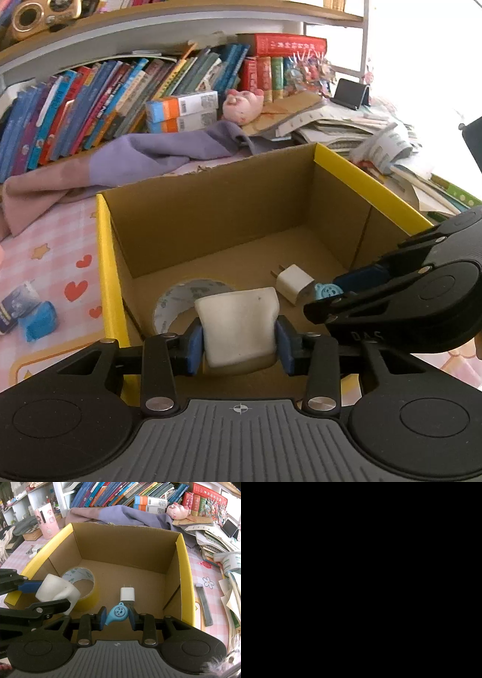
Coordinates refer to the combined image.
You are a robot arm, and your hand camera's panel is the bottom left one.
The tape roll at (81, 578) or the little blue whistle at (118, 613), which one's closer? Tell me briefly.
The little blue whistle is in front.

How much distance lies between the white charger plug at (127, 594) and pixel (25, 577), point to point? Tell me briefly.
Just about 0.174 metres.

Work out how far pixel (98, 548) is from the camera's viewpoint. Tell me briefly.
The depth is 0.256 metres.

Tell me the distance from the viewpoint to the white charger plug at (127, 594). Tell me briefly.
Approximately 0.206 metres.

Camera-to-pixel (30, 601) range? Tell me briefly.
It's 0.146 metres away.

